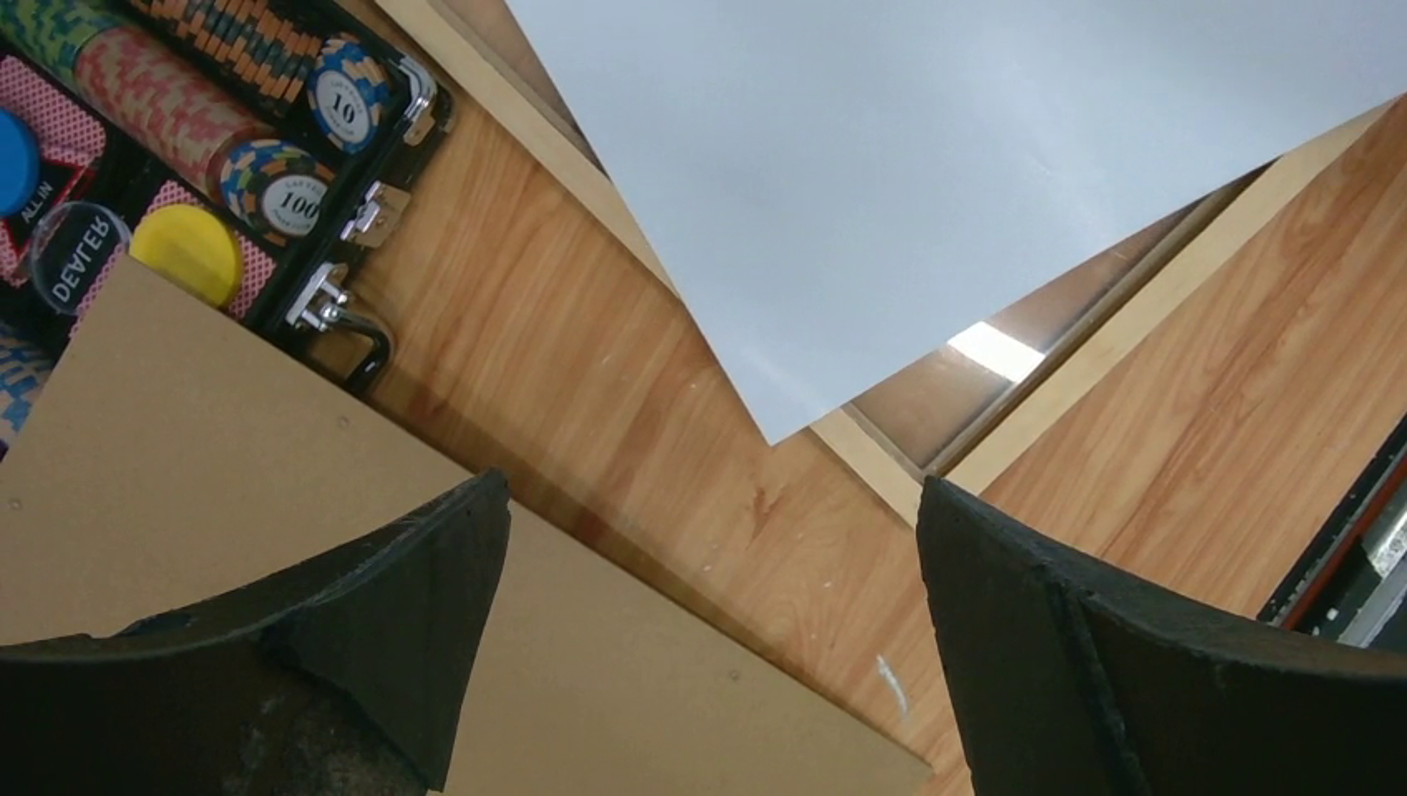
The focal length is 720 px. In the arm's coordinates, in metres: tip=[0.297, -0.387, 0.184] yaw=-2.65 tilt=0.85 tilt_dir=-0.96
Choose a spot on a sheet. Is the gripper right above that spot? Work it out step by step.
Sheet: at (876, 158)
Where the gripper would land: (756, 430)
Error right in the picture ≈ 0.047 m
Error up in the picture ≈ 0.114 m
Picture right, in the arm's axes = (cos(yaw), sin(yaw)) = (cos(-2.65), sin(-2.65)) = (-0.882, -0.472)
Picture up, in the arm's axes = (-sin(yaw), cos(yaw)) = (0.472, -0.882)
Move = error right * picture right + error up * picture up = 0.047 * (-0.882, -0.472) + 0.114 * (0.472, -0.882) = (0.012, -0.123) m
New position = tip + move = (0.297, -0.387) + (0.012, -0.123) = (0.309, -0.510) m
Length of the move = sqrt(0.012^2 + (-0.123)^2) = 0.124 m
Lined up (within 0.02 m)? 0.124 >= 0.02, so no
